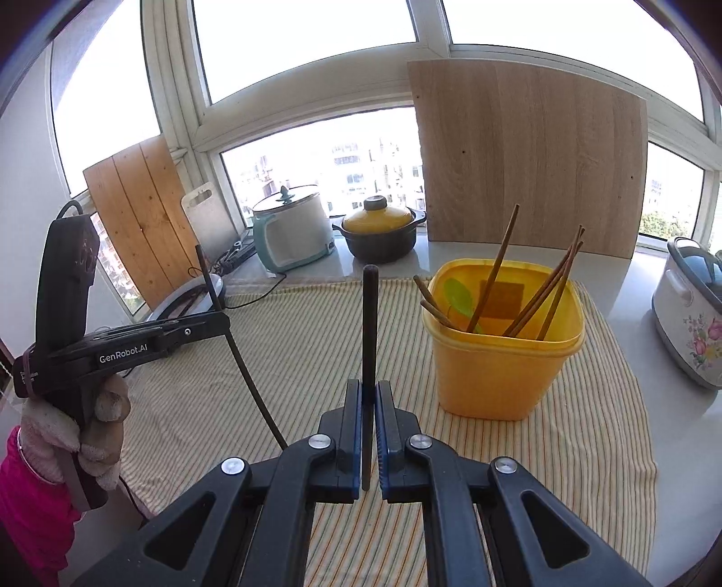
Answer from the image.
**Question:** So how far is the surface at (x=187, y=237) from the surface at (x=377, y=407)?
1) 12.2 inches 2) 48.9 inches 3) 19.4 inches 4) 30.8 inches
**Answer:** 4)

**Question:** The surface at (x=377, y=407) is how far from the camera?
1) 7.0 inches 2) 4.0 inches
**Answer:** 2)

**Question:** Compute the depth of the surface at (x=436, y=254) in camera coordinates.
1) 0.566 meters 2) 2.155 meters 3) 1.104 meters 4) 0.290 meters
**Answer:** 1)

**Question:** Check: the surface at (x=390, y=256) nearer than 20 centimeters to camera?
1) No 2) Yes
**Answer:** 1)

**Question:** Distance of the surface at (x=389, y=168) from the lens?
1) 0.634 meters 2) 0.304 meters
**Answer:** 1)

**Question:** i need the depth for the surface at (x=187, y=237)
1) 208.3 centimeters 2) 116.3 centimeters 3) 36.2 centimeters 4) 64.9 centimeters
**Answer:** 4)

